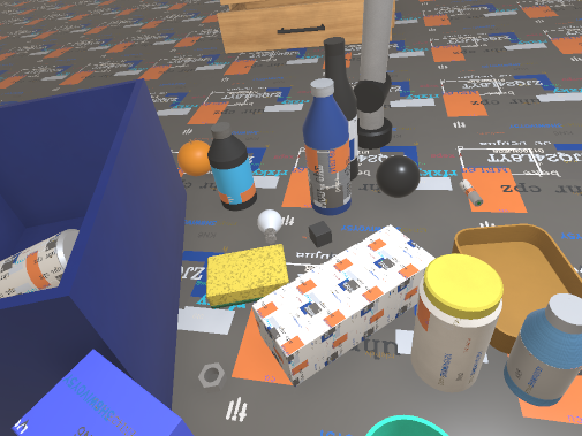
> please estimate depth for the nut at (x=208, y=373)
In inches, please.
17.4
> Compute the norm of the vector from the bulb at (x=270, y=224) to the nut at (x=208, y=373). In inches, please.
8.7
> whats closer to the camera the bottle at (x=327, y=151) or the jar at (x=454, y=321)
jar
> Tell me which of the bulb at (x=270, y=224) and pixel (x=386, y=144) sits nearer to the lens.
bulb at (x=270, y=224)
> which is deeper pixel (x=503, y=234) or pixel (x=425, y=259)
pixel (x=503, y=234)
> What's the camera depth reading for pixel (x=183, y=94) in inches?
41.5
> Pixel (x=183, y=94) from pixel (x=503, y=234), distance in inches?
33.6
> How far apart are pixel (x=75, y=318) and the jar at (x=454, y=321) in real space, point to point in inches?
11.4
